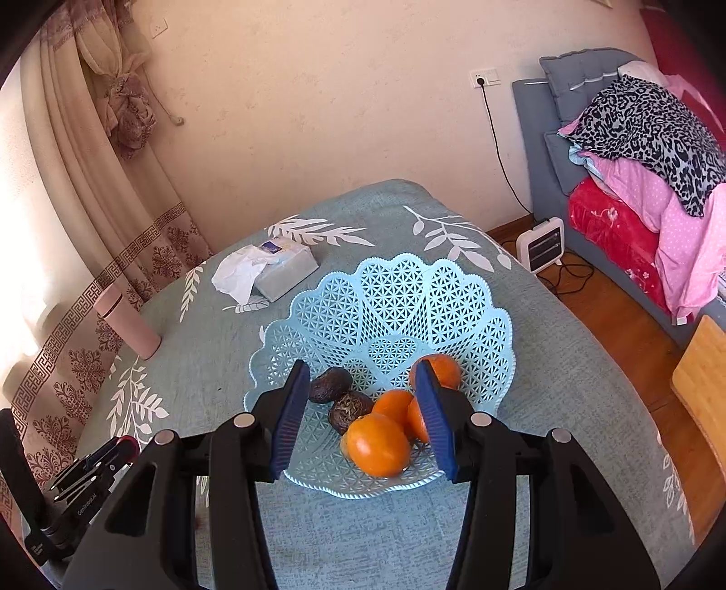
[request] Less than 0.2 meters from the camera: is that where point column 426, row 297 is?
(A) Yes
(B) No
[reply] (B) No
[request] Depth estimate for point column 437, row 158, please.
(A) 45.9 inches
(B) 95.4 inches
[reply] (A) 45.9 inches
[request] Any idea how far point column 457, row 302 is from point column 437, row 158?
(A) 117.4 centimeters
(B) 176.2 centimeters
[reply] (A) 117.4 centimeters
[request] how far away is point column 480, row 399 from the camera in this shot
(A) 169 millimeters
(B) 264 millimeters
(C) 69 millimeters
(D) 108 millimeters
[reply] (A) 169 millimeters
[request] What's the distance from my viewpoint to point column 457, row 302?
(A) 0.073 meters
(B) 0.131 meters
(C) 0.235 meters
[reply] (C) 0.235 meters
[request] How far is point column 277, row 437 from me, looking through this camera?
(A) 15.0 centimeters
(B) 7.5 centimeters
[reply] (B) 7.5 centimeters
